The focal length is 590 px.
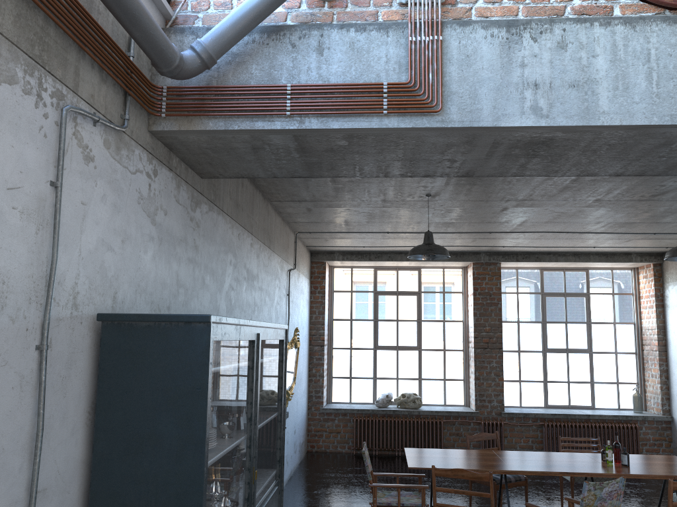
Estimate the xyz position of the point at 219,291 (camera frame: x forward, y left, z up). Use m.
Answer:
(5.15, 1.05, -0.33)

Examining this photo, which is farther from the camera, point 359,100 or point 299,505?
point 299,505

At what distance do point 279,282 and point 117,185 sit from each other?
509cm

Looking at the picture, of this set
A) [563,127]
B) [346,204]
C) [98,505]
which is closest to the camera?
[98,505]

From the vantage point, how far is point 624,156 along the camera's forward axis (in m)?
3.93

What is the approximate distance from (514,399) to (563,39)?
974 cm

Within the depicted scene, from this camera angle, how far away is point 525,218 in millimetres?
8299

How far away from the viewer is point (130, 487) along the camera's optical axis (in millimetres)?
2744

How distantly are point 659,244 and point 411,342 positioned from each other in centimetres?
498

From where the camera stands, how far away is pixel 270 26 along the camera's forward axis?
3.60 m

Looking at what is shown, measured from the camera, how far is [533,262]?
11.4m

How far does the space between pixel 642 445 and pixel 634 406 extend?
2.43ft

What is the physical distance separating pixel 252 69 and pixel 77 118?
119 cm

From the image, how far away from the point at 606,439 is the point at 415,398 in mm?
3529

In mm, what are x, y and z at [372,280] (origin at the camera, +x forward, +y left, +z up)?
(12481, -725, -584)

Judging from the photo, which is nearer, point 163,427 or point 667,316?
point 163,427

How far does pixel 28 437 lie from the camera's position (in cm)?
237

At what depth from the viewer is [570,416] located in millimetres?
10976

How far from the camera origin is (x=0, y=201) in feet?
7.19

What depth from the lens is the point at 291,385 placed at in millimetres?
9020

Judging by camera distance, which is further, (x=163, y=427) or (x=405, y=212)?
(x=405, y=212)

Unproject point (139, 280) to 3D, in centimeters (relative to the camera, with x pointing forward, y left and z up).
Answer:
(345, 117, -16)

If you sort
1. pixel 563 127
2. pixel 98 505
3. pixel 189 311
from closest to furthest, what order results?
pixel 98 505 → pixel 563 127 → pixel 189 311
